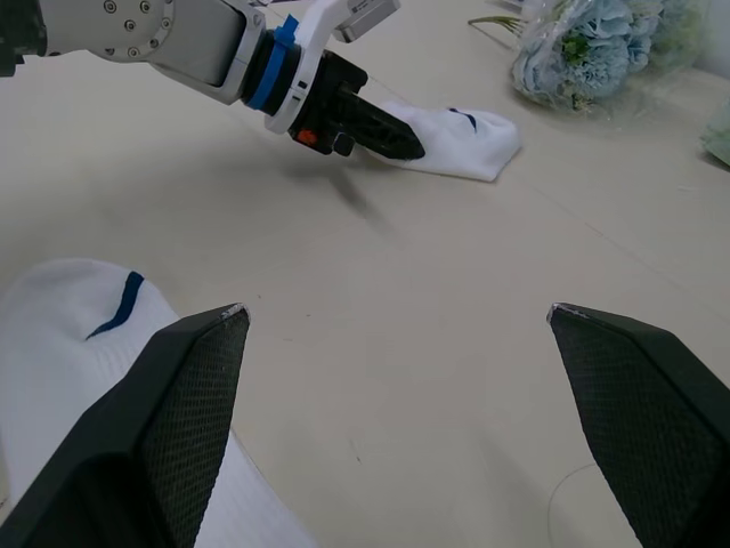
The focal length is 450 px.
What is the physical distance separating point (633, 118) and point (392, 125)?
10.56 inches

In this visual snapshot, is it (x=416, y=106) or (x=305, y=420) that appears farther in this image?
(x=416, y=106)

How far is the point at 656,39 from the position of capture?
0.467 meters

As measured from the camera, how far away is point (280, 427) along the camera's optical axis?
0.611ft

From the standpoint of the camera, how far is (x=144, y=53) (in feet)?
0.786

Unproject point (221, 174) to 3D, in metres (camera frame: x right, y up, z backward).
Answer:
(-0.101, 0.071, -0.318)

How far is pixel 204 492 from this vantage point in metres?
0.075

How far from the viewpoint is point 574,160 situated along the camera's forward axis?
36.6cm

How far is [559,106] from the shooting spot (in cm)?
42.1

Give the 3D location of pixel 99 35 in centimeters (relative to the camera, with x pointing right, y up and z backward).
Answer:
(-13.3, 11.9, -22.1)

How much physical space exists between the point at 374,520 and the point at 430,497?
0.023 meters

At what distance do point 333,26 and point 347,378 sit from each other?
0.714ft

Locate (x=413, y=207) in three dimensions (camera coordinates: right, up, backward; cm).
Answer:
(3.4, 4.5, -30.6)

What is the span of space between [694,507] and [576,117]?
436mm

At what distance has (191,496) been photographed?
7.0 centimetres

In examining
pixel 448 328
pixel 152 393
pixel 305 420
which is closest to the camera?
pixel 152 393

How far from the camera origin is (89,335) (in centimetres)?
21.0

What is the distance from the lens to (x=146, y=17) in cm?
22.9

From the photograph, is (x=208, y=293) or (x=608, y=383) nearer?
(x=608, y=383)

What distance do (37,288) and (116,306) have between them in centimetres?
4.6

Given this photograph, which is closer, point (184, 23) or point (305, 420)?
point (305, 420)

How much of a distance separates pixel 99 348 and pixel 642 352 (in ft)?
0.708

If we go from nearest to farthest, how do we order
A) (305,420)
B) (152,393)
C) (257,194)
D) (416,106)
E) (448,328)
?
(152,393) < (305,420) < (448,328) < (257,194) < (416,106)
